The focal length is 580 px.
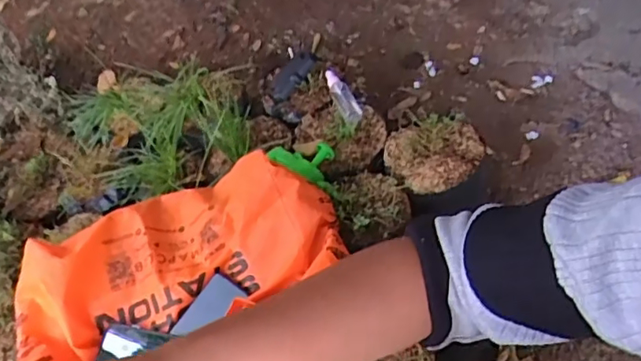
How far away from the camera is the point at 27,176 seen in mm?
1071

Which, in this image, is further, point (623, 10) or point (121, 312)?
point (623, 10)

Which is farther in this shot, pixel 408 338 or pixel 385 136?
pixel 385 136

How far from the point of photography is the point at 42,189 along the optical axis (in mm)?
1053

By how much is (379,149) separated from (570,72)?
1.573 feet

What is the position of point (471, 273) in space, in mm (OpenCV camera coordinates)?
(90, 56, 347)

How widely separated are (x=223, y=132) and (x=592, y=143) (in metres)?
0.645

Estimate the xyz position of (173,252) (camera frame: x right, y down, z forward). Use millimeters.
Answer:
(-208, 102, 819)

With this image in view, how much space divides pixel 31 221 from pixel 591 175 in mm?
1002

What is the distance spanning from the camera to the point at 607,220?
11.23 inches

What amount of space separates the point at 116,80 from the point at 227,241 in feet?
1.672

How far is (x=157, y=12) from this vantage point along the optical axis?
4.614 ft

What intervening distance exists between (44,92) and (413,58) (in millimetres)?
717

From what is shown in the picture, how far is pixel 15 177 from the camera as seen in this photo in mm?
1073

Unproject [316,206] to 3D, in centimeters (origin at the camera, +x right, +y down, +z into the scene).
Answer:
(-0.6, 3.4, 76.8)

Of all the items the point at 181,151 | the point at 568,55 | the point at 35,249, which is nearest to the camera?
the point at 35,249

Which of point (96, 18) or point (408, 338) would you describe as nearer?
point (408, 338)

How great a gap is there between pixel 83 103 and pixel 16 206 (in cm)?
22.2

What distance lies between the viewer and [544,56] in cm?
113.5

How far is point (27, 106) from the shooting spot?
3.473 feet

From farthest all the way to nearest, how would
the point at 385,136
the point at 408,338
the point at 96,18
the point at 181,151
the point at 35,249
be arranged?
the point at 96,18, the point at 181,151, the point at 385,136, the point at 35,249, the point at 408,338

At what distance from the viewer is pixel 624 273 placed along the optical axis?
28.4 cm

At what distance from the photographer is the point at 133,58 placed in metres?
1.390
